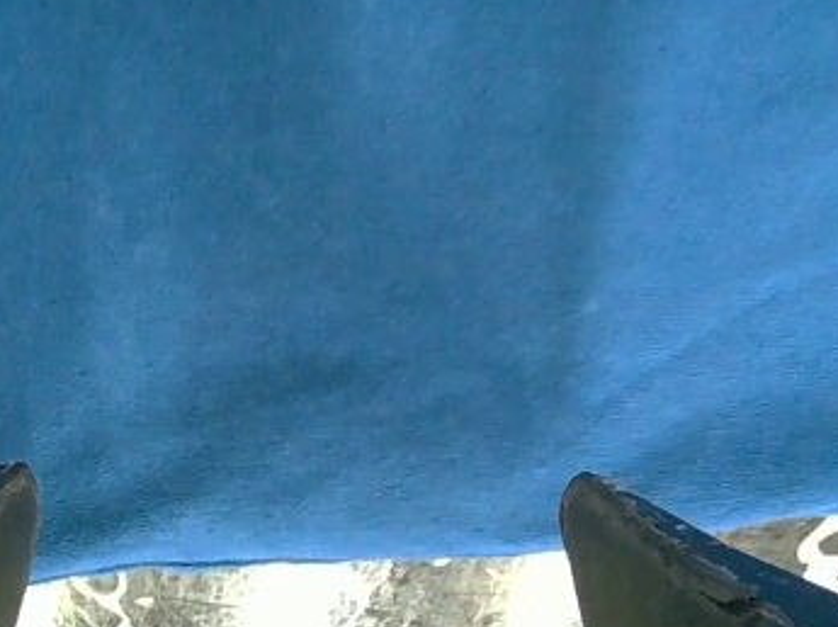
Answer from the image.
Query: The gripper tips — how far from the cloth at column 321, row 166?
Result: 2.0 inches.
